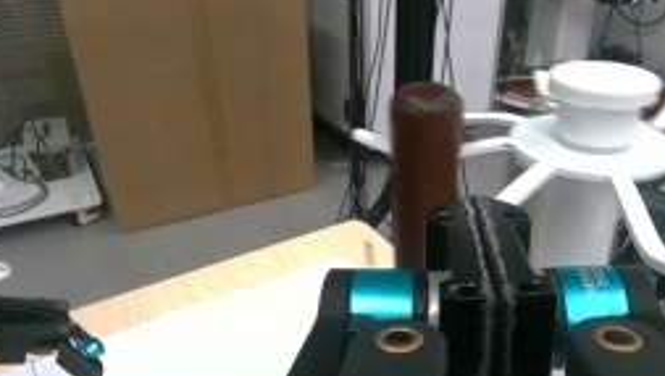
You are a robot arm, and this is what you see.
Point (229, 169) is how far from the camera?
222.5 cm
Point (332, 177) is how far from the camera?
247.8 cm
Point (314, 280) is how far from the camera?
77.2 cm
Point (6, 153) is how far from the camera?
252.3 cm
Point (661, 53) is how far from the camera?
311.2 cm
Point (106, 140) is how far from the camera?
199.7 cm
